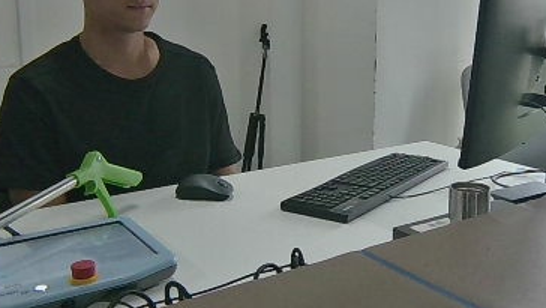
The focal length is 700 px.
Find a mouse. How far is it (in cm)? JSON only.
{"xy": [200, 187], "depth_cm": 129.4}
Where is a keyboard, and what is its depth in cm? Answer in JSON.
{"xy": [359, 190], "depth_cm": 131.6}
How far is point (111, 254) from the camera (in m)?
0.956
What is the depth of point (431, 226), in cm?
98.2
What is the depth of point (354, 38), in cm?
248.8
